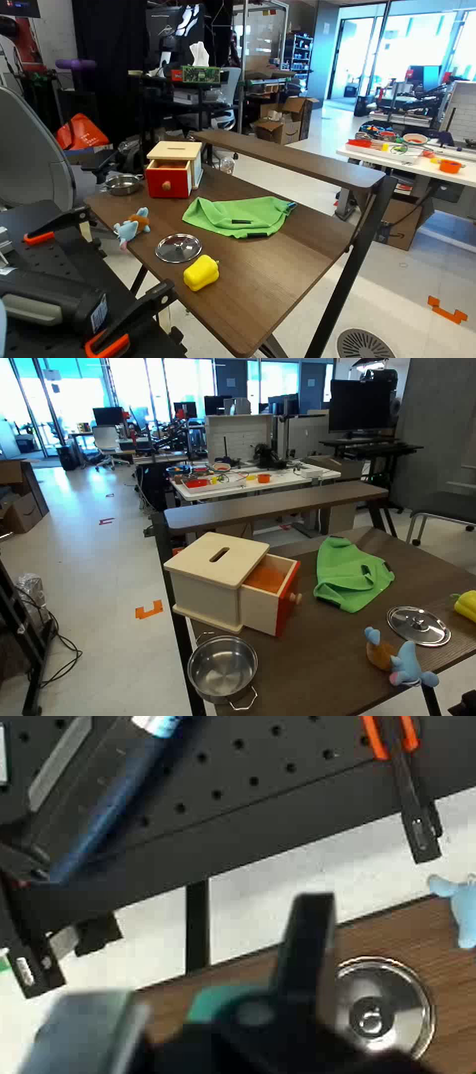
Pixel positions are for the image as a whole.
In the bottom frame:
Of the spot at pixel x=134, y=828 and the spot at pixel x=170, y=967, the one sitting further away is the spot at pixel x=170, y=967.
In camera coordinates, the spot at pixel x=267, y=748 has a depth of 0.583 m.
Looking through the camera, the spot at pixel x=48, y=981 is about 0.619 m away.
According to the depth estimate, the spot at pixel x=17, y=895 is 0.626 m from the camera.
